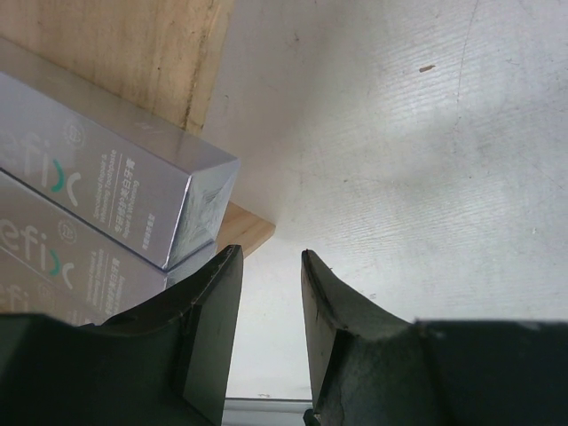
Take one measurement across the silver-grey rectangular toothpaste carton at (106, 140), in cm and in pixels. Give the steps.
True size ≈ 5.5 cm
Edge pixels: (70, 210), (126, 102)
Size in the image = sqrt((126 - 70)^2 + (210 - 102)^2) = 122 px
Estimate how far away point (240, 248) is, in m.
0.15
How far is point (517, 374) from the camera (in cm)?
3.0
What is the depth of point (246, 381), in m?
0.49
